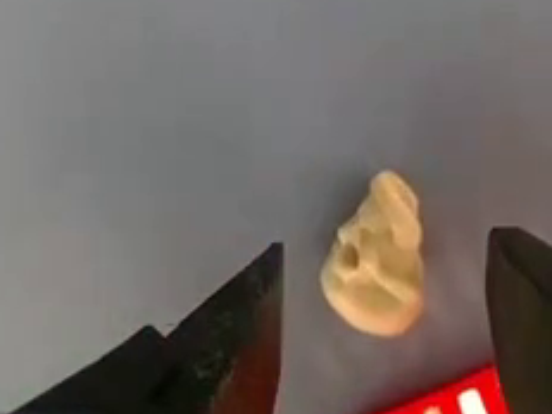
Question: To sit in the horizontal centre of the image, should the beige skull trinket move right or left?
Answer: left

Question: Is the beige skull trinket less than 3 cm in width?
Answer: Yes.

